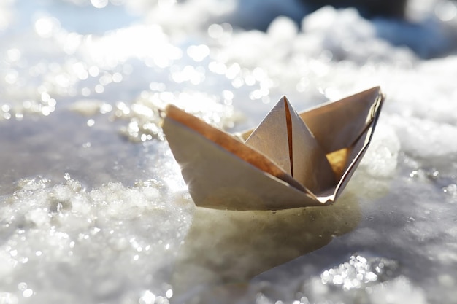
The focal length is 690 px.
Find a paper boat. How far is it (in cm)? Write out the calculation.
Position in the image: (274, 154)
Opposite edges: (182, 170), (371, 137)
Size in pixels = √((371 - 182)² + (170 - 137)²) = 192 px
Physical size ≈ 14.5 cm
Depth = focal length · physical size / size in pixels = 690 · 14.5 / 192 = 52.1 cm
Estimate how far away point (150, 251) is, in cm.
50.5
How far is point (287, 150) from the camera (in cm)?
53.1
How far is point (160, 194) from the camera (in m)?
0.57
